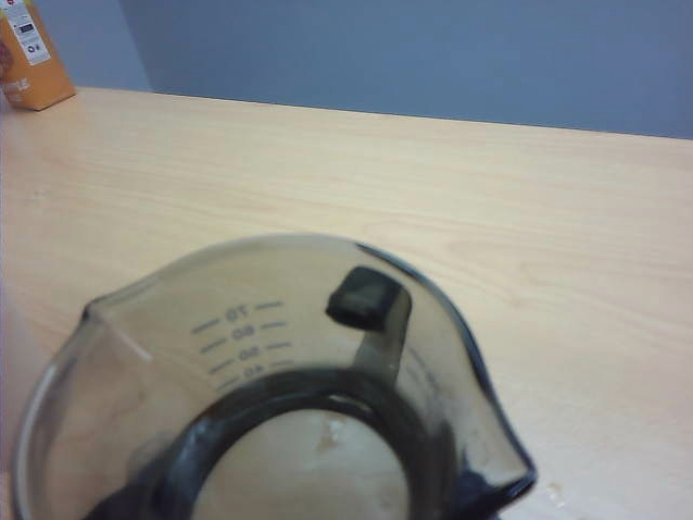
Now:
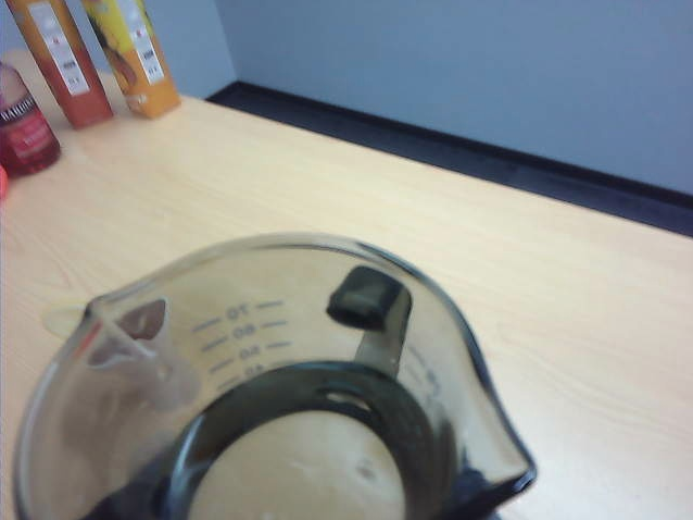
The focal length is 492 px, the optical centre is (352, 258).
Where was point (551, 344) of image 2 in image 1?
[603, 278]
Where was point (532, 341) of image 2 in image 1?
[576, 277]
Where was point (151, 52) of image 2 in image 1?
[30, 26]
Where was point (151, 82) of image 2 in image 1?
[32, 63]
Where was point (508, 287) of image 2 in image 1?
[522, 221]
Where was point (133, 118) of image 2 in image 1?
[12, 111]
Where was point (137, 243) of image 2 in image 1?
[1, 237]
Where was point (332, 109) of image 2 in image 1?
hidden
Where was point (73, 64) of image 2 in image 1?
out of view
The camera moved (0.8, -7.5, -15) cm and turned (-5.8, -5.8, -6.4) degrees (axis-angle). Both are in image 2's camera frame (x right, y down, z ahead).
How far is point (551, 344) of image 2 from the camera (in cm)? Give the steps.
Same point in image 1: (603, 278)
Lens distortion: small
With the camera's turn undone = (603, 278) rotated by (5.8, 5.8, 6.4) degrees = (667, 260)
Parallax in x = 667 − 551 = 116 px
Pixels from centre = 667 − 352 = 315 px
Depth = (focal length × move right − pixels from centre × move ahead) / parallax = (492 × 0.8 − 315 × (-15)) / 116 = (393.6 − (-4725)) / 116 = 5118.6 / 116 = 44.1 cm
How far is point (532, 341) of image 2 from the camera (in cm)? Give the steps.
Same point in image 1: (576, 277)
Lens distortion: small
With the camera's turn undone = (576, 277) rotated by (5.8, 5.8, 6.4) degrees = (638, 256)
Parallax in x = 638 − 532 = 106 px
Pixels from centre = 638 − 352 = 286 px
Depth = (focal length × move right − pixels from centre × move ahead) / parallax = (492 × 0.8 − 286 × (-15)) / 106 = (393.6 − (-4290)) / 106 = 4683.6 / 106 = 44.2 cm
